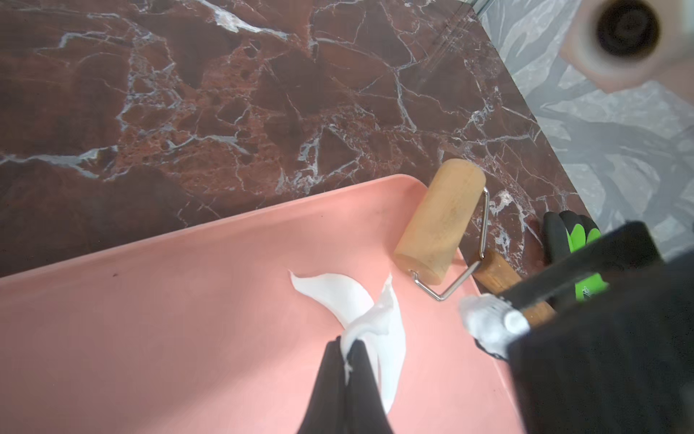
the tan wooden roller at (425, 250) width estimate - 38 millimetres
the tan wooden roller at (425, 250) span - 96 millimetres
